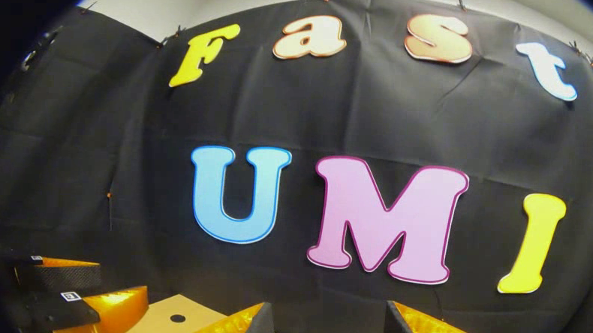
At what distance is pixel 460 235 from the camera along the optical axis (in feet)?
1.424

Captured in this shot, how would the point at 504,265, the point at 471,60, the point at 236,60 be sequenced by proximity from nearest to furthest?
the point at 504,265 < the point at 471,60 < the point at 236,60

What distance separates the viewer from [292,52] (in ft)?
2.326

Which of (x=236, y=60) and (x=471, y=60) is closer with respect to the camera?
(x=471, y=60)

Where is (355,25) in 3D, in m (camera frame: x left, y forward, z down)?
(-0.169, 0.661, -0.548)

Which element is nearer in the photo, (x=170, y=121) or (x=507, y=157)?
(x=507, y=157)

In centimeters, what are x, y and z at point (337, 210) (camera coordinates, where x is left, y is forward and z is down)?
(-9.6, 55.6, 11.7)

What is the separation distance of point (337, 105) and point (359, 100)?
0.192 ft

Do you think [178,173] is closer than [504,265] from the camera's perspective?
No

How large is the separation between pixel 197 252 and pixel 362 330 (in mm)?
579

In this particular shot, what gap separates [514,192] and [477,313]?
1.209 feet

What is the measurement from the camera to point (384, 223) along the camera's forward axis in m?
0.506

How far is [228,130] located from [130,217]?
1.904 ft

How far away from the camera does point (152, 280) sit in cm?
78.0

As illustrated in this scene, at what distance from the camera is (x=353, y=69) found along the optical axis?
622 millimetres

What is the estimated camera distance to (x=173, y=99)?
836 millimetres

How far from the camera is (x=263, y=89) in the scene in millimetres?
711

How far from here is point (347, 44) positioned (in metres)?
0.650

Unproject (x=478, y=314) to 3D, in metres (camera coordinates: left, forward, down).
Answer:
(-0.457, 0.367, 0.405)

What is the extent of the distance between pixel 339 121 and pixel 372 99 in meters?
0.110

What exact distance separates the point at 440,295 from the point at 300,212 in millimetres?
428

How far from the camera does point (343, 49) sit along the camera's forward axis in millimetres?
648

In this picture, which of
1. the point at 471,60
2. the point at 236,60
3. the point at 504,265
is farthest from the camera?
the point at 236,60
